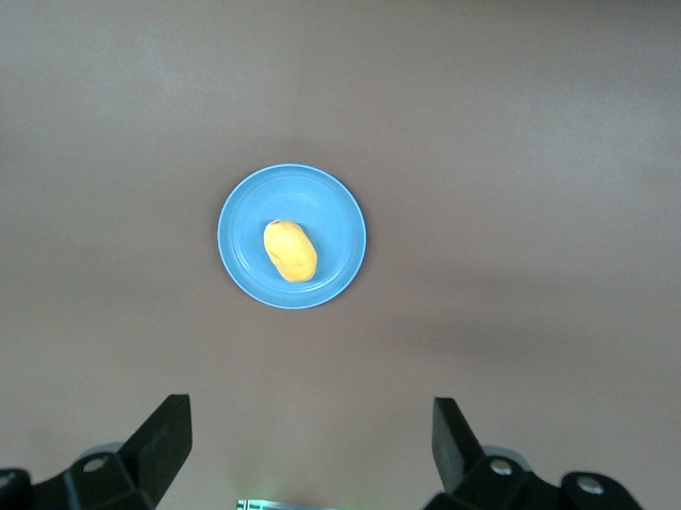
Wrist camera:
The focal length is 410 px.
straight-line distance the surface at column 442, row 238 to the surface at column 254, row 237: 260 millimeters.
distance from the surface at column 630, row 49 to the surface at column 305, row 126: 429 millimeters.
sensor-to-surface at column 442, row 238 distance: 576 millimeters.
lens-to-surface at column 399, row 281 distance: 589 millimeters.
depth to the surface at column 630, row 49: 524 millimeters.
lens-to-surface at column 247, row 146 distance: 548 millimeters.
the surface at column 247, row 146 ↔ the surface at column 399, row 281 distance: 280 millimeters.
